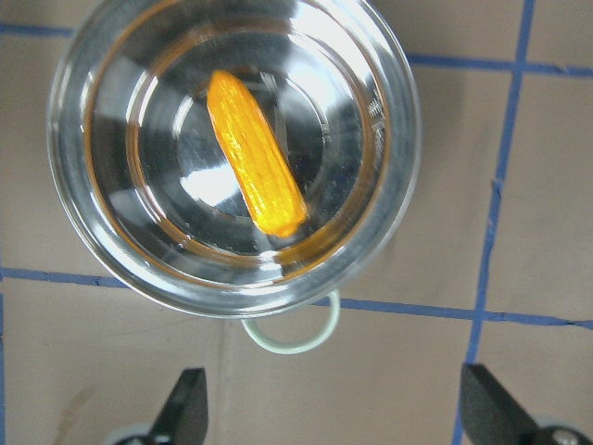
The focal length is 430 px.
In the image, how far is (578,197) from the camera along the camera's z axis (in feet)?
1.31

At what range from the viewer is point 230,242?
0.38 meters

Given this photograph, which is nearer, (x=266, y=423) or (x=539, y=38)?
(x=539, y=38)

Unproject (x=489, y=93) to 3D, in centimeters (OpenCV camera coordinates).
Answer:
(17.1, -11.5, 38.9)

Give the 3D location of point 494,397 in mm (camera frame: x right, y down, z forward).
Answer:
(55, 51, 123)

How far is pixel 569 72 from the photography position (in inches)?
15.14

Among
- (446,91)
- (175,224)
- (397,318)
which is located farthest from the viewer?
(397,318)

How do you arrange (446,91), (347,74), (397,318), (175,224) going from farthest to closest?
1. (397,318)
2. (446,91)
3. (175,224)
4. (347,74)

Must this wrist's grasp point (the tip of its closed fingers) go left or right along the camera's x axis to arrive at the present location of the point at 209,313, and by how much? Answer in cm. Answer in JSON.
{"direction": "left", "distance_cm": 7.4}

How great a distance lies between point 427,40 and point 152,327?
38.0cm

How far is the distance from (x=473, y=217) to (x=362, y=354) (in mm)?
172

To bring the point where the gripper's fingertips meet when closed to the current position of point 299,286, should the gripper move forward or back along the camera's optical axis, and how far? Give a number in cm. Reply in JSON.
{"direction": "forward", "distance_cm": 12.9}

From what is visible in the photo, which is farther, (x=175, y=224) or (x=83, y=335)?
(x=83, y=335)

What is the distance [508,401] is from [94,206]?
0.880ft

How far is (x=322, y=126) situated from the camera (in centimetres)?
37.0

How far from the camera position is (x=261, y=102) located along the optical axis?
37.1 cm

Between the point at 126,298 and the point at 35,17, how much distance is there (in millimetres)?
278

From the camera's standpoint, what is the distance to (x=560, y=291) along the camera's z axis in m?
0.41

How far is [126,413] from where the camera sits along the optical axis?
0.45m

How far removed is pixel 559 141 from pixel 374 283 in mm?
215

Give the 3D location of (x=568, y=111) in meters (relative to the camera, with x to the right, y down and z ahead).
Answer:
(0.243, -0.099, 0.390)

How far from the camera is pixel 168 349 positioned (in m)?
0.43

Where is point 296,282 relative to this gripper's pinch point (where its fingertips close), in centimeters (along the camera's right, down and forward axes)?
(-1.4, -1.8, 13.0)

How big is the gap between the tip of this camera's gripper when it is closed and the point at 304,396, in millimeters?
302

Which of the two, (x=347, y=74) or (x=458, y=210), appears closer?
(x=347, y=74)

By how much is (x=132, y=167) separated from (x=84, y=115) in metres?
0.06

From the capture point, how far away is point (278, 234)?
1.095 ft
